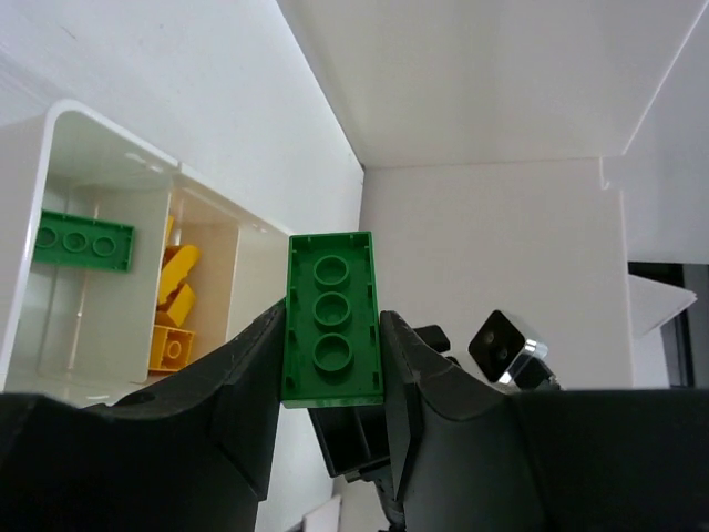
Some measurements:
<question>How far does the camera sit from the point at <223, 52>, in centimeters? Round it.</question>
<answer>about 46 cm</answer>
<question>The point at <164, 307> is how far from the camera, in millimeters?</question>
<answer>about 332 mm</answer>
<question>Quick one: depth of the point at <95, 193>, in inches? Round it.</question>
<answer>about 12 in</answer>
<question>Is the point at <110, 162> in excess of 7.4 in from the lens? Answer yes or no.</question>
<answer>yes</answer>
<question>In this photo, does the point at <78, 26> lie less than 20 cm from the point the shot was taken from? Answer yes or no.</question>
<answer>no</answer>
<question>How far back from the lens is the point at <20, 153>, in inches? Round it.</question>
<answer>about 7 in</answer>
